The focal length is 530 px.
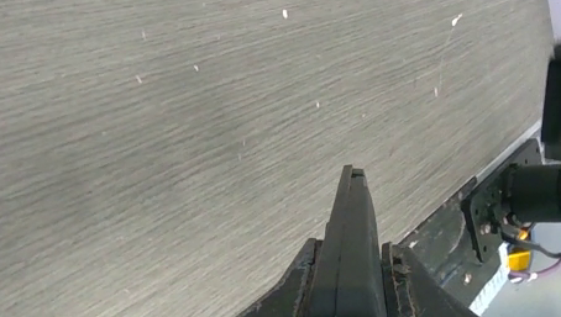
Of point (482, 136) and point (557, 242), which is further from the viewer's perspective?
point (557, 242)

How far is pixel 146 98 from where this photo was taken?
0.921 ft

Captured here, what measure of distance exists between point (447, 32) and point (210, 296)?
13.35 inches

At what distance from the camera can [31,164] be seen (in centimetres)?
24.3

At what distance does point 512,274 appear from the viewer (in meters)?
0.556

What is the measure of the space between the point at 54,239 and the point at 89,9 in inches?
4.16

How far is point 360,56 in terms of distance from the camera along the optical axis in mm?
400

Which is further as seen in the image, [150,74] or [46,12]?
[150,74]

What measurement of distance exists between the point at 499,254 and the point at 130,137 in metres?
0.417

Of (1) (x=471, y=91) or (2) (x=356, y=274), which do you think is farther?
(1) (x=471, y=91)

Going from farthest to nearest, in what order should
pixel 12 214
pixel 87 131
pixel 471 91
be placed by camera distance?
pixel 471 91 > pixel 87 131 > pixel 12 214

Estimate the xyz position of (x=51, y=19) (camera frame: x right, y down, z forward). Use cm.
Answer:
(-9.8, -6.0, 25.4)

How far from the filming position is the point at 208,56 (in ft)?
1.008

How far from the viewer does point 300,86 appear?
35.4cm

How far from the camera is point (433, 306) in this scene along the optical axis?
8.8 centimetres

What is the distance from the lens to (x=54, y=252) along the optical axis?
24.6 centimetres

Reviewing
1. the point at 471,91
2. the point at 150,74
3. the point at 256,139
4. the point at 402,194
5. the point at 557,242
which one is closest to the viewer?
the point at 150,74

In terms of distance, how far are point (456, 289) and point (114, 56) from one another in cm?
35.1

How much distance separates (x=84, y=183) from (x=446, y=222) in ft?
1.066

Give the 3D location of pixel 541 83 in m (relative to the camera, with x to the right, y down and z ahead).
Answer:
(0.344, -0.101, 0.661)

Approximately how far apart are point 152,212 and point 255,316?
0.197 meters

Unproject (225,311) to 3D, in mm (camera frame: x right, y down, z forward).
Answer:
(-29, 85, 302)

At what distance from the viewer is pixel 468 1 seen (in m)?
0.530
